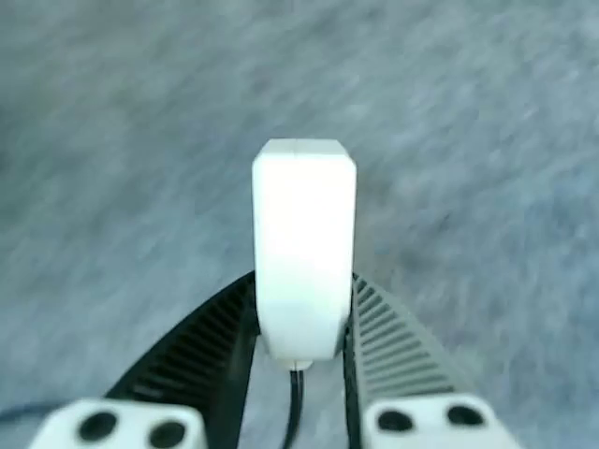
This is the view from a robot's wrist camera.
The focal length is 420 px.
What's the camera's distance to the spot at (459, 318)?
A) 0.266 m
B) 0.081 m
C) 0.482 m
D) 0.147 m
D
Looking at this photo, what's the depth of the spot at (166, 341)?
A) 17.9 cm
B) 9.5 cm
B
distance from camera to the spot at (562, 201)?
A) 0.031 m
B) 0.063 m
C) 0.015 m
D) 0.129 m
D
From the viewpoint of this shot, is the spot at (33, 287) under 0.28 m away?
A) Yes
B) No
A
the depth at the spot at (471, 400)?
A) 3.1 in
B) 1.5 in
A
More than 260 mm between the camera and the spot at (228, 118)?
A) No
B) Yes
A
